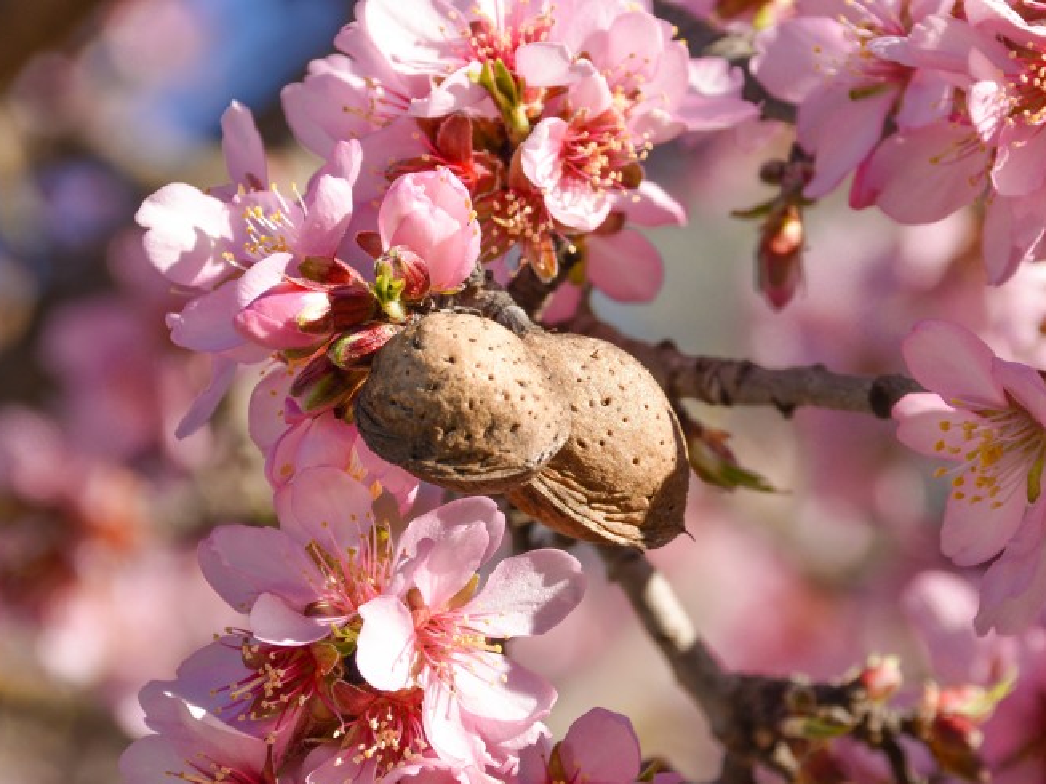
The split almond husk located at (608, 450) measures 0.022 m across.
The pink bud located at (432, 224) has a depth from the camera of 0.270 m.
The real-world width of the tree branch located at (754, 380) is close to 0.006 m.
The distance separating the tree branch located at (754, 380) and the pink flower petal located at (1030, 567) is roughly 0.060 m.
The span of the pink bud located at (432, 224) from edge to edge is 0.012 m.
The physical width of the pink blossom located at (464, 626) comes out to 0.032 m.
